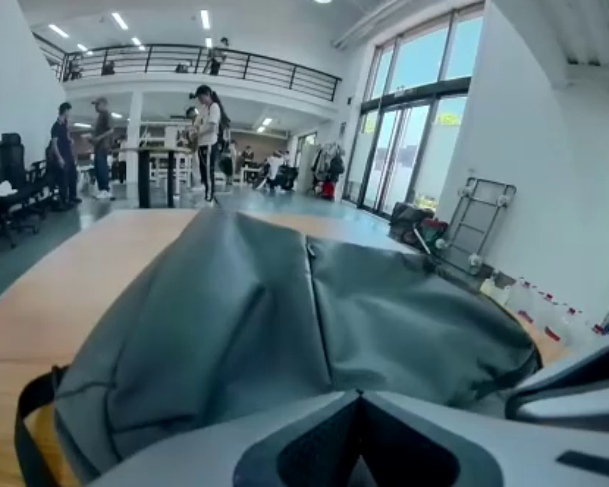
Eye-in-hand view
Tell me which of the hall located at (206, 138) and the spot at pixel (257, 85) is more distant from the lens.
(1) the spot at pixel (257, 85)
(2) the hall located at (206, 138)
(1) the spot at pixel (257, 85)
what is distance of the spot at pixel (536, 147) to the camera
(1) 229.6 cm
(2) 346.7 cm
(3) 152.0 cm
(3) 152.0 cm
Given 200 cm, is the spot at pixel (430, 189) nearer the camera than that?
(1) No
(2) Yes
(1) No
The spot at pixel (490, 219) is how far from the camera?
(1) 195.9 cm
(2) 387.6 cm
(1) 195.9 cm
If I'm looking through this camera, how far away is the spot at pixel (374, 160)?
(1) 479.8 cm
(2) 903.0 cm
(1) 479.8 cm
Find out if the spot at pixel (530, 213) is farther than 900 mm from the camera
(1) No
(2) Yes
(2) Yes
